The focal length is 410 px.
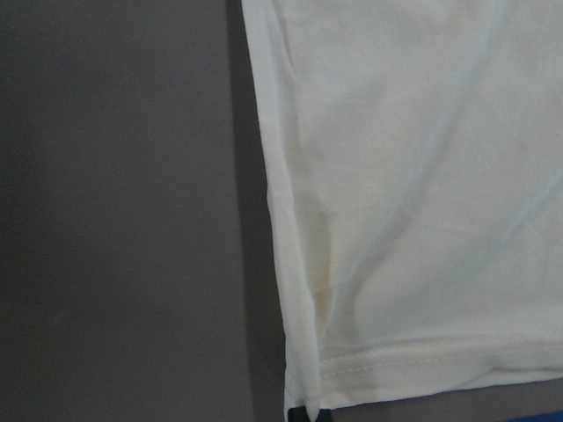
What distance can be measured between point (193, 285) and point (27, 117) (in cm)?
9.5

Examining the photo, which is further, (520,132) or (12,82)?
(520,132)

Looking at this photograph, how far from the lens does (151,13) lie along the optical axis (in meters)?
0.17

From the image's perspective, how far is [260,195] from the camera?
0.17 meters

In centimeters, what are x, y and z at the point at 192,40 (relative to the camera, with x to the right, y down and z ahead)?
(-3.7, -7.2, 17.0)

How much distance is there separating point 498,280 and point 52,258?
19.3 cm

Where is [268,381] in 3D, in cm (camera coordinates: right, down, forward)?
(-0.6, 7.3, 17.6)

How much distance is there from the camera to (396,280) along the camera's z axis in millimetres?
179

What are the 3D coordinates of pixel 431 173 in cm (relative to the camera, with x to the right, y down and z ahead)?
(6.6, -1.8, 18.1)

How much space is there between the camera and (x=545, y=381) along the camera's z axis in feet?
0.62

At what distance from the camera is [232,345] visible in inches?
6.86

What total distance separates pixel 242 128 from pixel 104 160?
58mm

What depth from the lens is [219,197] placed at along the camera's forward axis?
172 mm

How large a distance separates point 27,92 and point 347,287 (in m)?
0.15

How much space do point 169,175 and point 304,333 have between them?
8.4 centimetres

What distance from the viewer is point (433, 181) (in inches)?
7.13

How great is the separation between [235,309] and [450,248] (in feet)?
0.32

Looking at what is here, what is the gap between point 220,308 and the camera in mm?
173

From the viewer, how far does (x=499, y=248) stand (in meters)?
0.18
